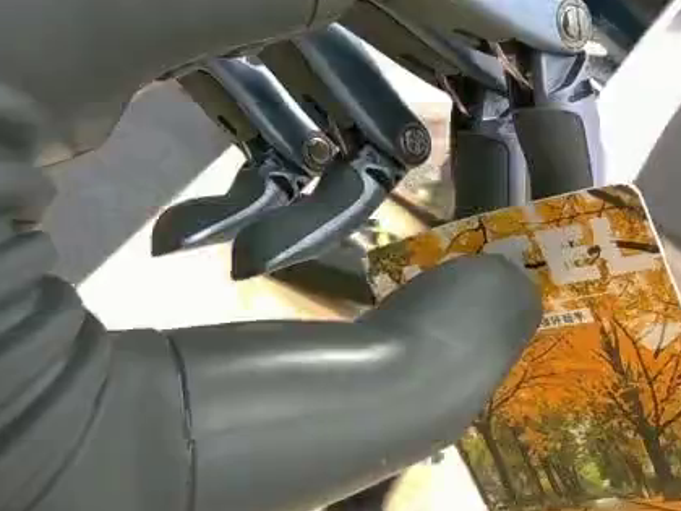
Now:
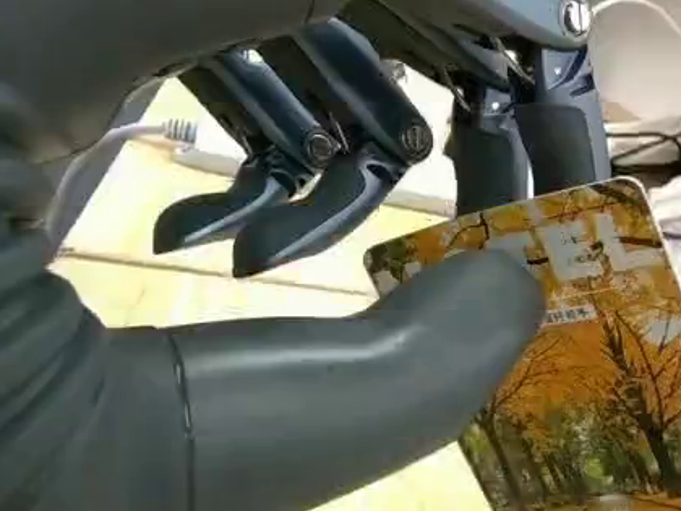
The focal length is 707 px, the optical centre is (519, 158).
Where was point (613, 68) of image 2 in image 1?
hidden
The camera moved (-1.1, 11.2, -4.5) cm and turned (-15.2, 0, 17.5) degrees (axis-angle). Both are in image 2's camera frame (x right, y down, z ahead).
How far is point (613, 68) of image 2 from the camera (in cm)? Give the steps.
In image 1: hidden, so can't triangulate
Depth by eye: about 121.1 cm
